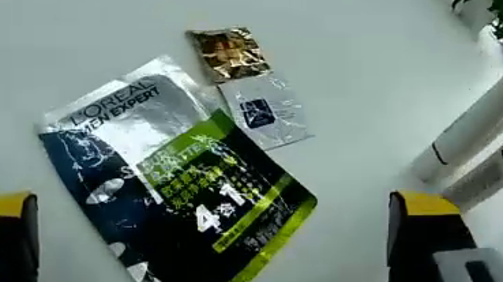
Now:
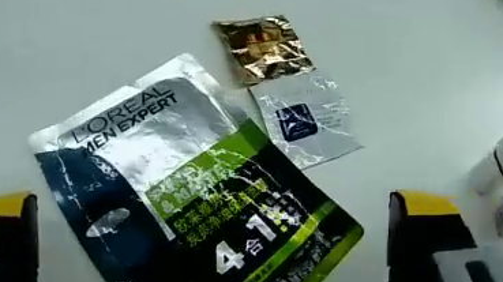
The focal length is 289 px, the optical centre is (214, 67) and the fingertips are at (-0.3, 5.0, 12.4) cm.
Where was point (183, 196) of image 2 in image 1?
[168, 167]
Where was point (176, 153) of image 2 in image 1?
[160, 134]
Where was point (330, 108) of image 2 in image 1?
[285, 103]
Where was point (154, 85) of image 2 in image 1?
[139, 80]
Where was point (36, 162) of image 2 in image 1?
[39, 142]
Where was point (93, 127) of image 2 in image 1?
[89, 112]
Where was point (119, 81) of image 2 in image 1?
[107, 75]
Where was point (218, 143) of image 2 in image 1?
[194, 127]
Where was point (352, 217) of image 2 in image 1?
[306, 189]
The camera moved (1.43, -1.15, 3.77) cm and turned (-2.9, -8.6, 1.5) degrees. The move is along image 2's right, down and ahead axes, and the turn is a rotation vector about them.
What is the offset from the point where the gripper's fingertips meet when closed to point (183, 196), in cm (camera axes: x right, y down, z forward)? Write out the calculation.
Match in image 1: (168, 167)
Lens distortion: large, but it mostly cancels out here
Corrected for the turn = (168, 167) rotated by (2.9, 8.6, -1.5) degrees = (215, 150)
Parallax in y = 150 - 196 = -46 px
Pixels from centre = 150 - 67 = 83 px
Depth = (focal length × move down - pixels from centre × move ahead) / parallax = (289 × (-1.15) - 83 × 3.77) / (-46) = (-332.35 - 312.91) / (-46) = -645.26 / (-46) = 14.0 cm
Right of the camera ≈ -1.6 cm
Down from the camera ≈ 6.8 cm
From the fingertips = (right, down, depth) - fingertips = (-1.6, 6.8, 14.0) - (-0.3, 5.0, 12.4) = (-1.3, 1.8, 1.6) cm
Between the fingers? no
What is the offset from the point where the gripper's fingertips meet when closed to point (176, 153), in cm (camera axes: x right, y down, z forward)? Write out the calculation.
Match in image 1: (160, 134)
Lens distortion: small
Corrected for the turn = (160, 134) rotated by (2.9, 8.6, -1.5) degrees = (206, 119)
Parallax in y = 119 - 153 = -34 px
Pixels from centre = 119 - 67 = 52 px
Depth = (focal length × move down - pixels from centre × move ahead) / parallax = (289 × (-1.15) - 52 × 3.77) / (-34) = (-332.35 - 196.04) / (-34) = -528.39 / (-34) = 15.5 cm
Right of the camera ≈ -2.1 cm
Down from the camera ≈ 4.8 cm
From the fingertips = (right, down, depth) - fingertips = (-2.1, 4.8, 15.5) - (-0.3, 5.0, 12.4) = (-1.8, -0.2, 3.1) cm
Between the fingers? no
